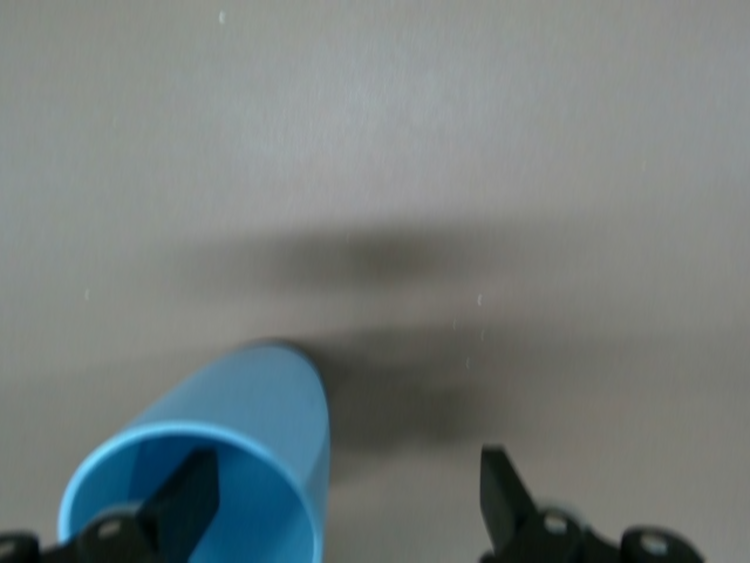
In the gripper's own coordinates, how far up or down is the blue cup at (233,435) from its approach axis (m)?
Up: 0.023 m.

